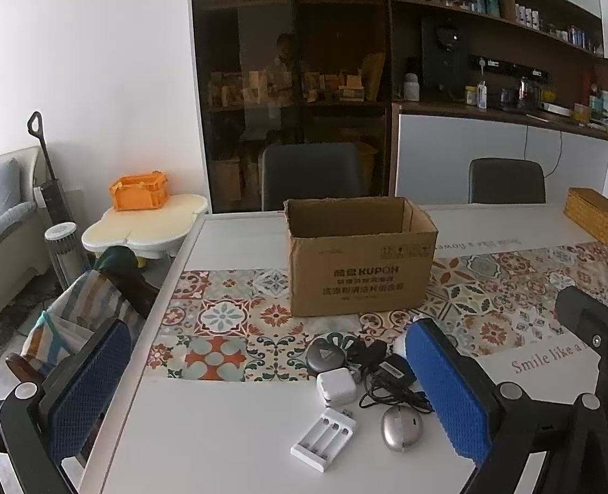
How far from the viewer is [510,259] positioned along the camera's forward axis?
2.248ft

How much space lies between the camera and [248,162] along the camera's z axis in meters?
1.513

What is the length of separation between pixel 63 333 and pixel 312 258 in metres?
0.412

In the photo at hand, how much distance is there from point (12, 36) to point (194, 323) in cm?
231.8

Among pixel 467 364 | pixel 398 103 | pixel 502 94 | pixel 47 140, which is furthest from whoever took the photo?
pixel 47 140

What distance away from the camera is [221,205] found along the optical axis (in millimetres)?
1560

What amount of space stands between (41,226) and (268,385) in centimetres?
200.0

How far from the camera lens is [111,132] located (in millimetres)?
1593

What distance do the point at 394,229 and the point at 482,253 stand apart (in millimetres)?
263

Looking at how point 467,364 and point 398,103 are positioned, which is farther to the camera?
point 398,103

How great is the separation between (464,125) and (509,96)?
0.505 metres

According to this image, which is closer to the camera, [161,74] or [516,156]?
[516,156]

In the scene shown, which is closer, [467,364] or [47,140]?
[467,364]

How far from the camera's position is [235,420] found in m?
0.375

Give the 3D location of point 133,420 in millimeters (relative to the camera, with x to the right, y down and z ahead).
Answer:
(-216, 233, 354)

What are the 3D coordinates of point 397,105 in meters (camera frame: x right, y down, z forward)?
(0.404, -0.582, 1.274)

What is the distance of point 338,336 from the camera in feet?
1.673

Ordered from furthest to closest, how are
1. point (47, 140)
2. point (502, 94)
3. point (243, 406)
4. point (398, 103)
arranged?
point (47, 140) > point (502, 94) > point (398, 103) > point (243, 406)

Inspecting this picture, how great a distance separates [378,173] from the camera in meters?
1.550

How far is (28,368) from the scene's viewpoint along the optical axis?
1.077 feet

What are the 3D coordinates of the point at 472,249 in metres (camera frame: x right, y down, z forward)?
(0.409, 0.011, 0.731)

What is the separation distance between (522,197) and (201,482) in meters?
1.212

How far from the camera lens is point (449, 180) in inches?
54.60
